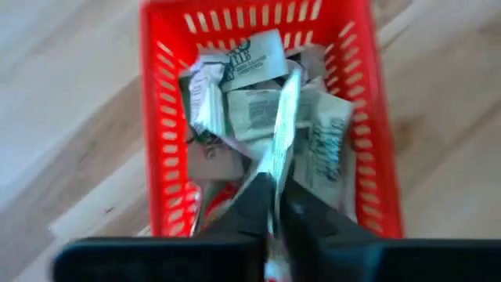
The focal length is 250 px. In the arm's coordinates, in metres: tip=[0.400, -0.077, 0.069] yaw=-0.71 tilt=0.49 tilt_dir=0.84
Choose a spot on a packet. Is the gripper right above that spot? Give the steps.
Packet: at (256, 65)
Going straight down, the gripper lands at: (267, 184)
Offset right in the image ~ -0.007 m
Offset up in the image ~ 0.062 m
Image right, in the arm's axes = (cos(yaw), sin(yaw)) = (cos(-0.71), sin(-0.71)) = (0.758, -0.652)
Image up, in the arm's axes = (-sin(yaw), cos(yaw)) = (0.652, 0.758)
Move = offset right * image right + offset up * image up = -0.007 * (0.758, -0.652) + 0.062 * (0.652, 0.758) = (0.035, 0.052) m
New position = tip + move = (0.400, -0.077) + (0.035, 0.052) = (0.435, -0.025) m
Length of the move = sqrt(0.035**2 + 0.052**2) = 0.063 m
Lined up (within 0.02 m)? 0.063 >= 0.02, so no
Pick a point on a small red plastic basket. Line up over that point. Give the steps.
Small red plastic basket: at (190, 24)
Going straight down, the gripper lands at: (267, 184)
Offset right in the image ~ -0.043 m
Offset up in the image ~ 0.088 m
Image right, in the arm's axes = (cos(yaw), sin(yaw)) = (cos(-0.71), sin(-0.71)) = (0.758, -0.652)
Image up, in the arm's axes = (-sin(yaw), cos(yaw)) = (0.652, 0.758)
Move = offset right * image right + offset up * image up = -0.043 * (0.758, -0.652) + 0.088 * (0.652, 0.758) = (0.025, 0.095) m
New position = tip + move = (0.400, -0.077) + (0.025, 0.095) = (0.425, 0.018) m
Length of the move = sqrt(0.025**2 + 0.095**2) = 0.098 m
Lined up to begin with (within 0.02 m)? 0.098 >= 0.02, so no
